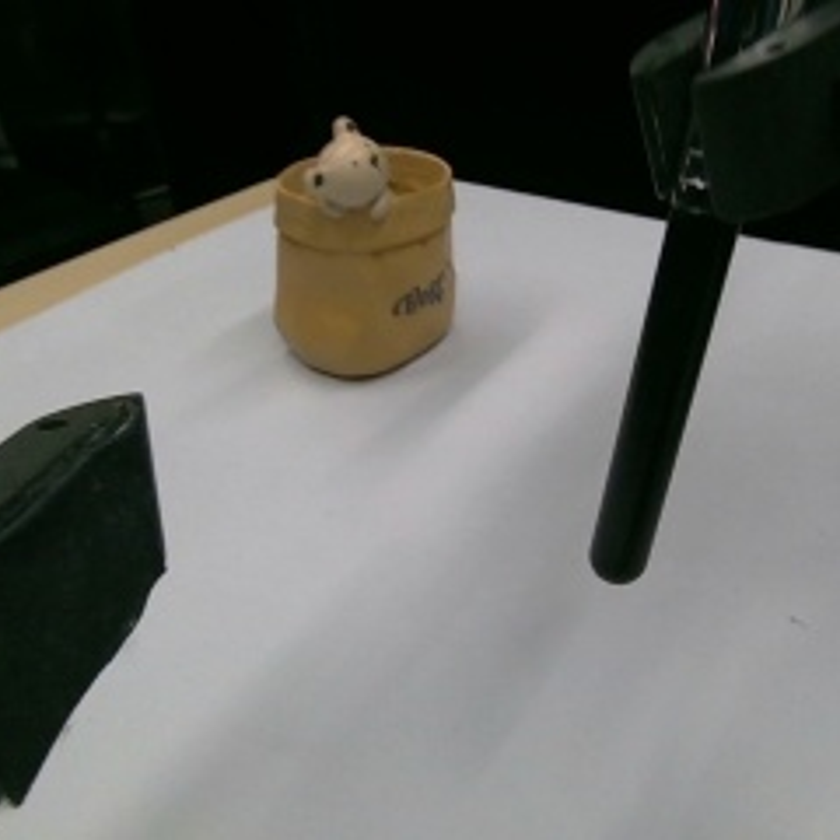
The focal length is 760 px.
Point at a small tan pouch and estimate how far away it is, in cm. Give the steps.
Pixel: (362, 264)
Edges: (364, 138), (364, 376)
Apparent span = 376 − 138 = 238 px
Actual span ≈ 9.9 cm
Distance = focal length × actual span / apparent span = 760 × 9.9 / 238 = 31.6 cm
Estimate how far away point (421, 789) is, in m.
0.19
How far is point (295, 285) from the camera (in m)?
0.32
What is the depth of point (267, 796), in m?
0.19
